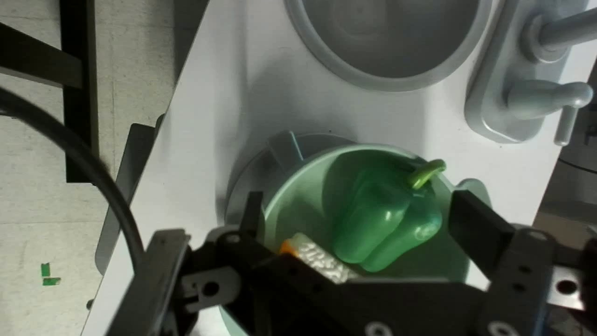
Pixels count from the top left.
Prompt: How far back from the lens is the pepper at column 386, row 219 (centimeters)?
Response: Depth: 16.1 centimeters.

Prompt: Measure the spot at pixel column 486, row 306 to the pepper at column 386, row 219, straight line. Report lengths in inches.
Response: Close to 3.4 inches.

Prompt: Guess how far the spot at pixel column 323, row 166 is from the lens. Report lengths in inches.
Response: The spot at pixel column 323, row 166 sits about 7.1 inches away.

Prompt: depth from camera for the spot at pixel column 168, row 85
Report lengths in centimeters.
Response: It's about 104.7 centimeters away.

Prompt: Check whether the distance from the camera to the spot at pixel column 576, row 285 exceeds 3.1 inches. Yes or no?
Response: Yes

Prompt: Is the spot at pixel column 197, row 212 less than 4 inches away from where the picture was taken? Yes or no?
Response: No

